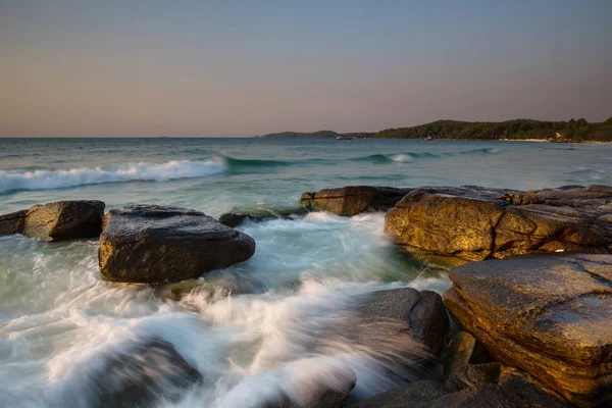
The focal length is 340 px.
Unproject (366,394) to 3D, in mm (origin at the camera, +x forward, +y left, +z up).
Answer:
(2918, -526, -1650)

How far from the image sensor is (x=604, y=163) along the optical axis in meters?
23.5

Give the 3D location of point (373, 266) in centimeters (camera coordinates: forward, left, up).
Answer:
(569, -115, -106)

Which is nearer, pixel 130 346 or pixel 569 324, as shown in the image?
pixel 569 324

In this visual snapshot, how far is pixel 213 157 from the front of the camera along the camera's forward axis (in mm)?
29203

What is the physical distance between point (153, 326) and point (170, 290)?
0.82m

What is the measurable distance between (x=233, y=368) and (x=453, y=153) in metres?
44.4

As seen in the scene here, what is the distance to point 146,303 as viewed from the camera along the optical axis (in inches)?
168

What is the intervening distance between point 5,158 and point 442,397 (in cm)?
3522

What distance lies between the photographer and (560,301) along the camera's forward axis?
9.13 feet

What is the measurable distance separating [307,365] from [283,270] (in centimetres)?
248

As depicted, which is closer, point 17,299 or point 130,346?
point 130,346

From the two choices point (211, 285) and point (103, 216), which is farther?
point (103, 216)

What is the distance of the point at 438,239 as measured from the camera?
18.1 feet

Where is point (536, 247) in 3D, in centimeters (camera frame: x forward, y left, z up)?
(464, -317, -60)

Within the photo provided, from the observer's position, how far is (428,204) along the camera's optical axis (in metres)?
5.73

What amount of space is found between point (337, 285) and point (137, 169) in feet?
58.7

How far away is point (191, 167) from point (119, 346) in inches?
787

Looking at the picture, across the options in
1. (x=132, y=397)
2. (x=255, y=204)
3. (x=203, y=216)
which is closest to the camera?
(x=132, y=397)

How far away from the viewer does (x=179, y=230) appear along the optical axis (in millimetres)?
4797

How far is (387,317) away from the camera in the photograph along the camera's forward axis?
3.41 metres

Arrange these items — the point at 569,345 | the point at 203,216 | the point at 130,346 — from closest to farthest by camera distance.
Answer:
the point at 569,345
the point at 130,346
the point at 203,216

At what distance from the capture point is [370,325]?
3438mm
